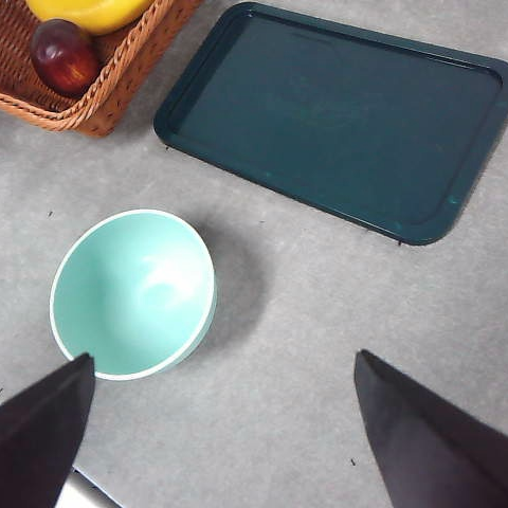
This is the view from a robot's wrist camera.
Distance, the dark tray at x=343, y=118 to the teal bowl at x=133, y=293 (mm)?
221 millimeters
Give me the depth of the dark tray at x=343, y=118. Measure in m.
0.388 meters
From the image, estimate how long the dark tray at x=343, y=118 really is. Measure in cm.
27.5 centimeters
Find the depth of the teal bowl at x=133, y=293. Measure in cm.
38.2 centimeters
